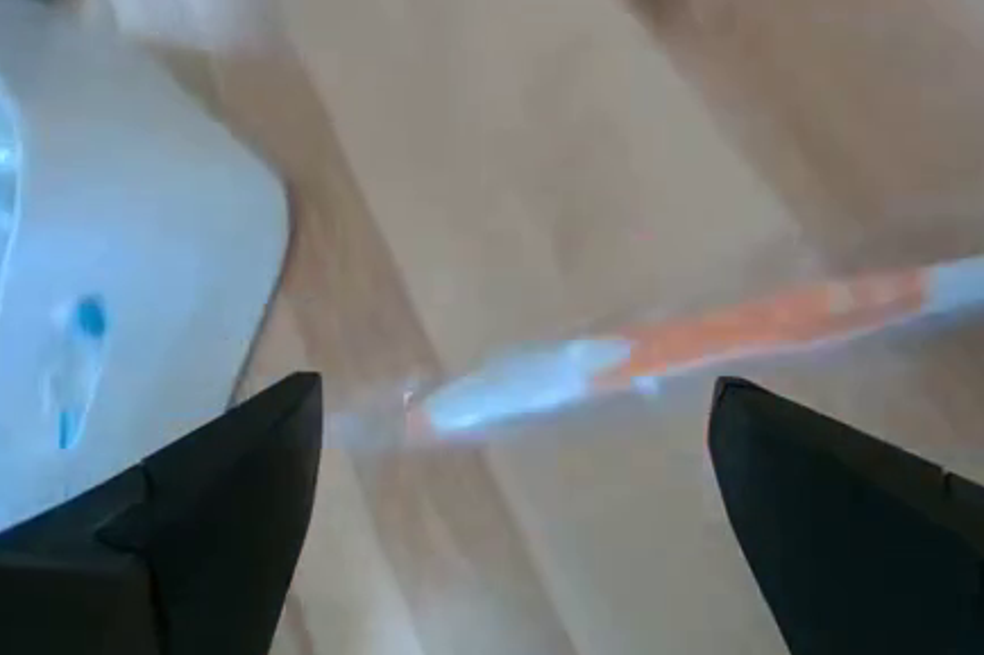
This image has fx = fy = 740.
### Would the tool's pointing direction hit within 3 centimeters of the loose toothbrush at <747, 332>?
No.

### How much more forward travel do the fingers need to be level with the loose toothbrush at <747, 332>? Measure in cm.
2.8

